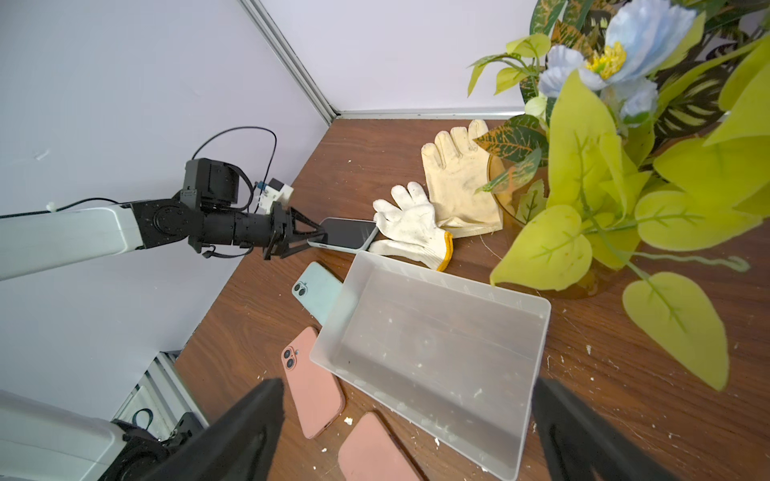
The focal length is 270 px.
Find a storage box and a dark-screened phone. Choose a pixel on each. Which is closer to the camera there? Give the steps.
Storage box: pixel (437, 353), depth ~ 37.9 cm
Dark-screened phone: pixel (345, 233), depth ~ 55.9 cm
Comparison: 37.9 < 55.9
Answer: storage box
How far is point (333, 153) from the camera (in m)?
0.739
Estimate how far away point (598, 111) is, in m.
0.137
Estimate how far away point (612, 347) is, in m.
0.303
